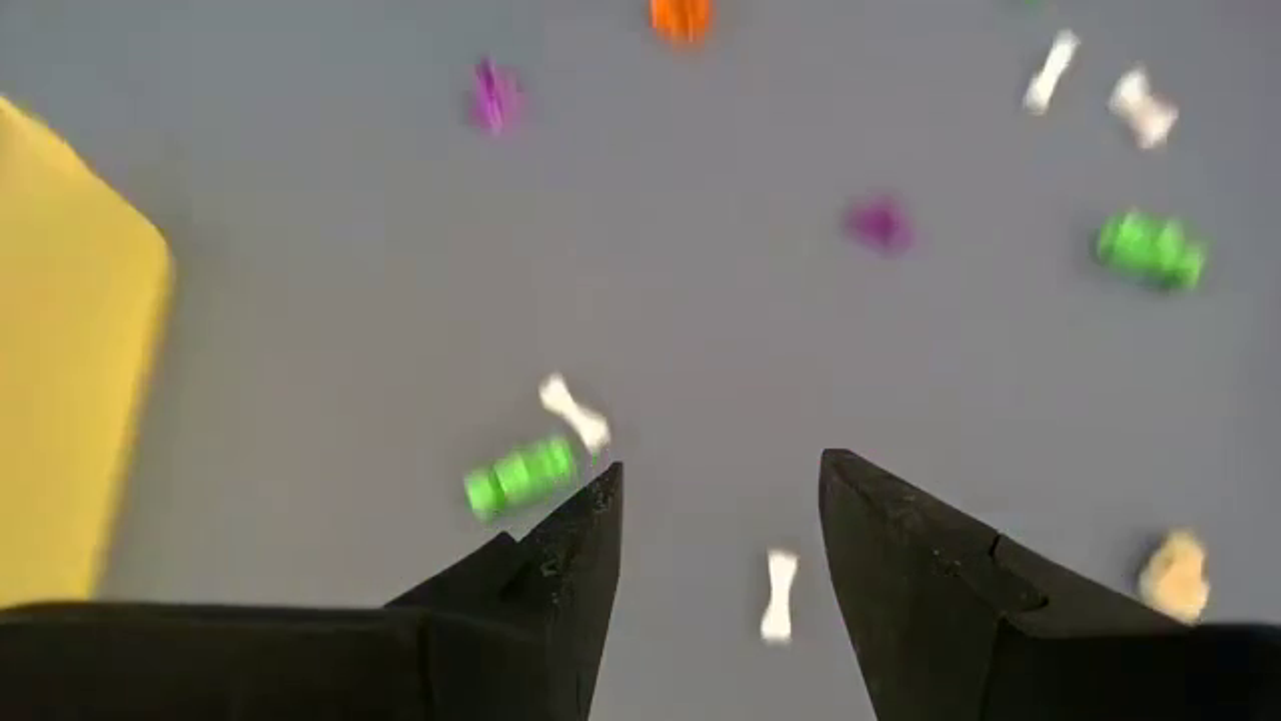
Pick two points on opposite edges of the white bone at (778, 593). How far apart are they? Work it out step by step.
Real span ~ 2.9 cm
Edge pixels: (774, 644), (782, 548)
Apparent span = sqrt((782 - 774)**2 + (644 - 548)**2) = 96 px
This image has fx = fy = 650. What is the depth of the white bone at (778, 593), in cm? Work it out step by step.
Depth = focal length * real span / apparent span = 650 * 2.9 / 96 = 19.6 cm
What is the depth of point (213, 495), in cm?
20.5
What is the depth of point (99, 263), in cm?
18.7
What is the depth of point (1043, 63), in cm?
24.5
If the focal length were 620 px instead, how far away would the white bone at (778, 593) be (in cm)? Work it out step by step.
Depth = focal length * real span / apparent span = 620 * 2.9 / 96 = 18.7 cm
